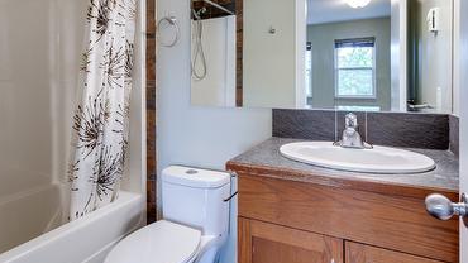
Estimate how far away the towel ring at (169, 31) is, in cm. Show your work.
Edge pixels: (168, 15), (168, 47)
True size: about 19.2 cm
Apparent size = 47 - 15 = 32 px
Focal length: about 310 px
Depth = focal length * true size / apparent size = 310 * 19.2 / 32 = 186.0 cm
